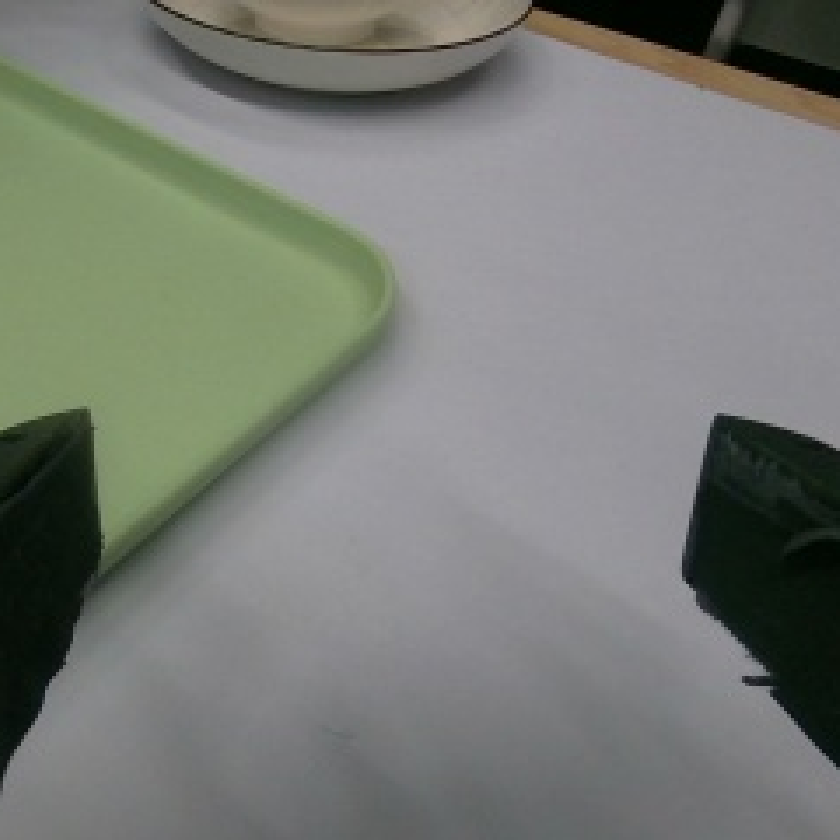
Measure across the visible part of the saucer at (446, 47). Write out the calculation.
Actual size ≈ 12.9 cm
Edge pixels: (187, 47), (502, 47)
Size in the image = 502 - 187 = 315 px
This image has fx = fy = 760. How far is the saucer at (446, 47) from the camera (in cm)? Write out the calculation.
Depth = focal length × actual size / size in the image = 760 × 12.9 / 315 = 31.1 cm
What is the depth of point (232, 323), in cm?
21.7
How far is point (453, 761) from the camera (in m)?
0.141
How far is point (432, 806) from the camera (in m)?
0.135
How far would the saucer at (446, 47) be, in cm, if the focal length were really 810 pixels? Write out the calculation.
Depth = focal length × actual size / size in the image = 810 × 12.9 / 315 = 33.2 cm
